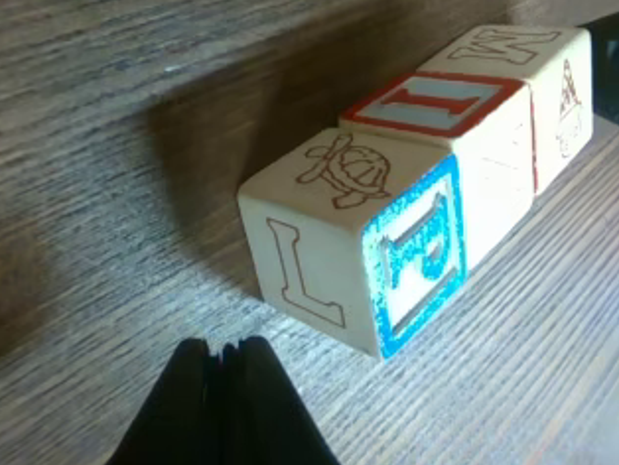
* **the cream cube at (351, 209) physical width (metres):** 0.04
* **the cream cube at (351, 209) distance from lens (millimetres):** 106
